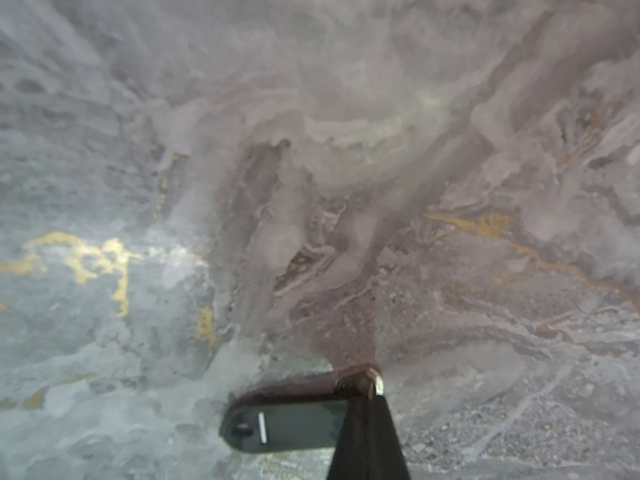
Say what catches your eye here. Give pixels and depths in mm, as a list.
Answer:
- key (282, 424): 107 mm

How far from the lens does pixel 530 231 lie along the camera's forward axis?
0.087 meters

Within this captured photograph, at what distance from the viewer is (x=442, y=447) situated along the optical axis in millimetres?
122

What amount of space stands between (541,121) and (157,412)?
0.423ft

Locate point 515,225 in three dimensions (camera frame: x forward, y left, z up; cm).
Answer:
(8.6, -5.5, 0.4)

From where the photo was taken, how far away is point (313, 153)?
2.99 inches

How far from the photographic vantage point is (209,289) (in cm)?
8.9

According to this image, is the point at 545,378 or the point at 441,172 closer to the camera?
the point at 441,172

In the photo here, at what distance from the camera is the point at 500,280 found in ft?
0.306

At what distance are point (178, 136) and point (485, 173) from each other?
73 mm

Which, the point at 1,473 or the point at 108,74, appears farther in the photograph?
the point at 1,473

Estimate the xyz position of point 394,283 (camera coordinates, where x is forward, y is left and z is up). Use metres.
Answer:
(0.091, -0.021, -0.011)

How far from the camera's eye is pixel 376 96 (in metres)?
0.071

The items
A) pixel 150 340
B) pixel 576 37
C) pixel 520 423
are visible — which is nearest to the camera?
pixel 576 37

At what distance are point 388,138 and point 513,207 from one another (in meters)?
0.040

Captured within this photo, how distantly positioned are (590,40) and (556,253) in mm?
54

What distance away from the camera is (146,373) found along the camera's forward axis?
9.8cm

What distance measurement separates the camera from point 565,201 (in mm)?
84
